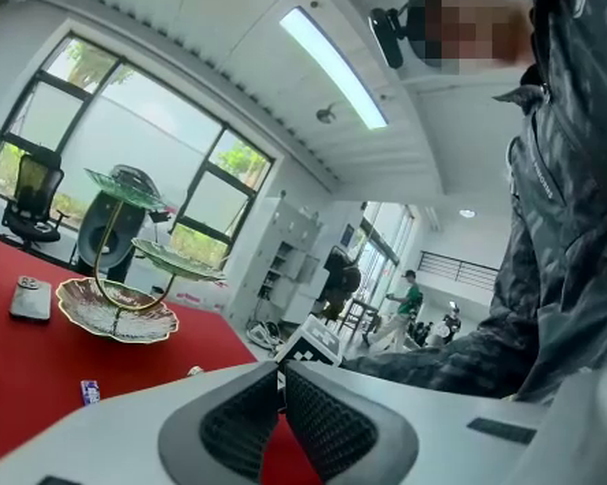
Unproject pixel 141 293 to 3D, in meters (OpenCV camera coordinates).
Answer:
(-0.411, 0.125, 0.424)

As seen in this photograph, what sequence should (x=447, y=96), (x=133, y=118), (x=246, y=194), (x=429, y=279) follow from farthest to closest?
1. (x=429, y=279)
2. (x=246, y=194)
3. (x=133, y=118)
4. (x=447, y=96)

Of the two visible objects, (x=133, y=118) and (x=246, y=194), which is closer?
(x=133, y=118)

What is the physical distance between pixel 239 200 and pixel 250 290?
142.8cm

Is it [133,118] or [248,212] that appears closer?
[133,118]

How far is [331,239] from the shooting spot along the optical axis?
384.1cm

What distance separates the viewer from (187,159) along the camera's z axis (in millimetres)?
2509

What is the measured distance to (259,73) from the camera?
201.1 cm

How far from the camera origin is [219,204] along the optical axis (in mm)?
2919

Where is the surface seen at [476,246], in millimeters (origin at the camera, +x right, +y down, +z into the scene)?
(4413, 38, 4510)

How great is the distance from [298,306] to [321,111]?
2.626 m

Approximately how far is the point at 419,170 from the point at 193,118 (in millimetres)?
3180

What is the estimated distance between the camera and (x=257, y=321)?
2788mm

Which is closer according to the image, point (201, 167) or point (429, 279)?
point (201, 167)

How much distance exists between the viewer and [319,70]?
1.773 metres

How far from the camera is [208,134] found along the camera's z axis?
262.6cm

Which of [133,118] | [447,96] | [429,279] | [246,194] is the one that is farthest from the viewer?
[429,279]

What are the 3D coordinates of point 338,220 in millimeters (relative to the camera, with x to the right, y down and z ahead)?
(714, -450, 4217)

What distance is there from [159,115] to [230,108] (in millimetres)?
962

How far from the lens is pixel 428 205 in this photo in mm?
2715

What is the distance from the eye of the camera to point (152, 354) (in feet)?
0.982

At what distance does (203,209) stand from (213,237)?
1.458 feet

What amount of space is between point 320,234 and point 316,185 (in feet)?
3.044
